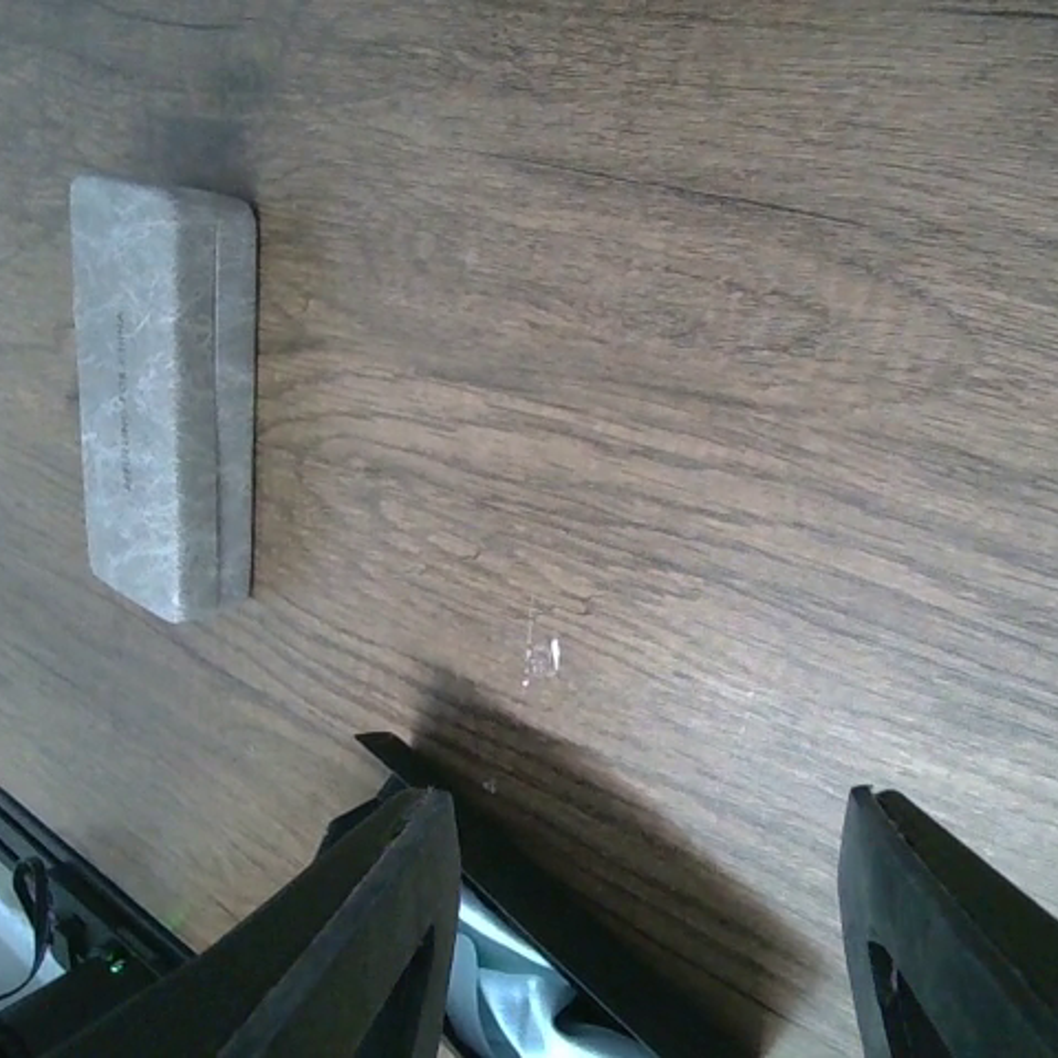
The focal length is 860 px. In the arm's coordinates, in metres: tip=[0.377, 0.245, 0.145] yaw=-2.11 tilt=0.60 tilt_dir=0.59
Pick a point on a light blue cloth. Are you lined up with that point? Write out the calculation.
Light blue cloth: at (510, 992)
Going straight down, the gripper lands at: (939, 582)
Error right in the picture ≈ -0.130 m
Error up in the picture ≈ -0.162 m
Picture right, in the arm's axes = (cos(yaw), sin(yaw)) = (cos(-2.11), sin(-2.11)) = (-0.513, -0.858)
Picture up, in the arm's axes = (-sin(yaw), cos(yaw)) = (0.858, -0.513)
Move = error right × picture right + error up × picture up = -0.130 × (-0.513, -0.858) + (-0.162) × (0.858, -0.513) = (-0.072, 0.195) m
New position = tip + move = (0.377, 0.245) + (-0.072, 0.195) = (0.305, 0.440) m
Length of the move = √((-0.072)² + 0.195²) = 0.208 m
Lined up (within 0.02 m)? 0.208 ≥ 0.02, so no
